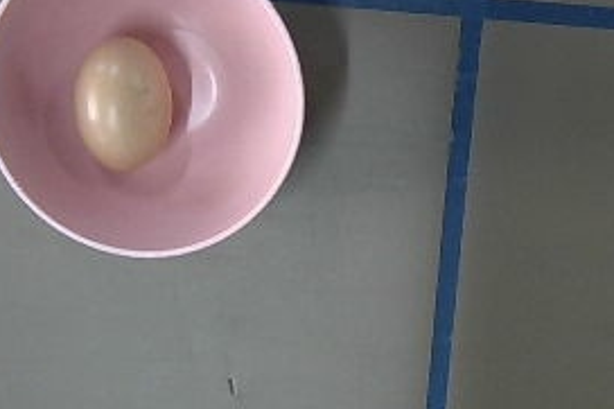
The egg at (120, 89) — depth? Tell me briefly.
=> Depth: 45.2 cm.
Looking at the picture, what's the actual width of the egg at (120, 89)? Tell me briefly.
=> It's about 4.2 cm across.
